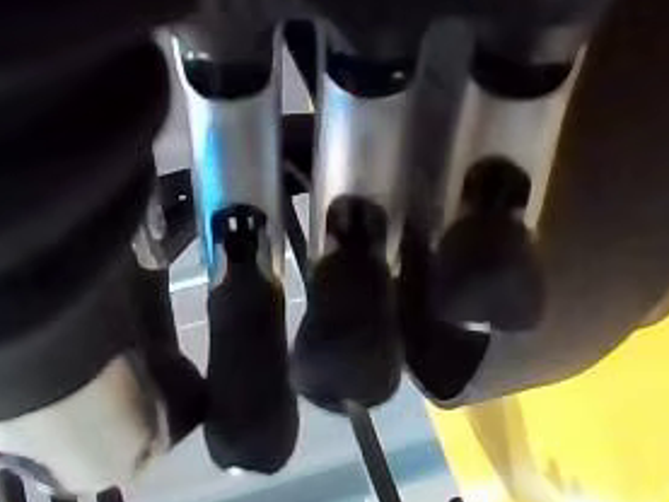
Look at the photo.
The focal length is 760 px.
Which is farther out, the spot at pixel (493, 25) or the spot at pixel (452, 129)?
The spot at pixel (452, 129) is farther.
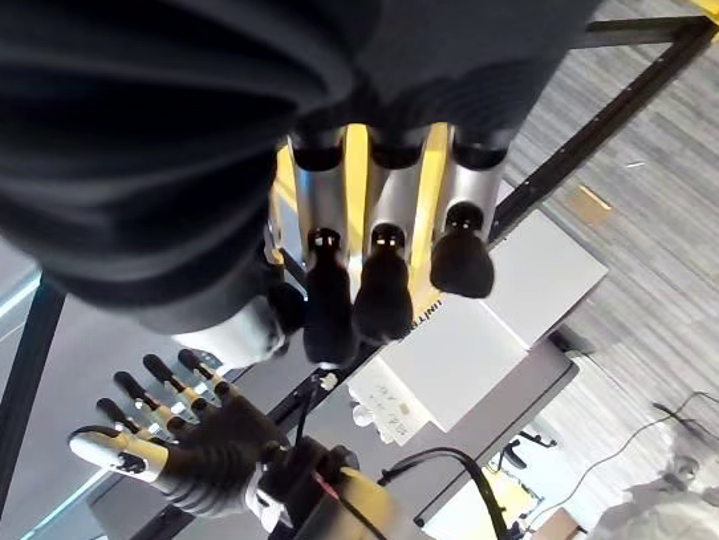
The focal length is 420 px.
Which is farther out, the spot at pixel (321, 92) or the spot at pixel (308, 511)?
The spot at pixel (308, 511) is farther.
